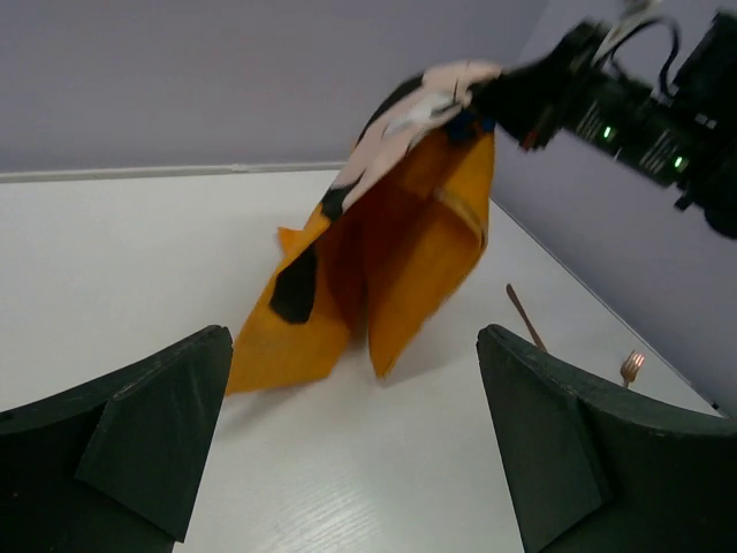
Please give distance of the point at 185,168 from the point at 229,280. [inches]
9.5 inches
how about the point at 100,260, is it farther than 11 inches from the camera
yep
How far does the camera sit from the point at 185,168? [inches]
26.9 inches
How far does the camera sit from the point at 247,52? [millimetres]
619 millimetres
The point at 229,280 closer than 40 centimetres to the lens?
nope
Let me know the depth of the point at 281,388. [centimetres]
47.2 centimetres
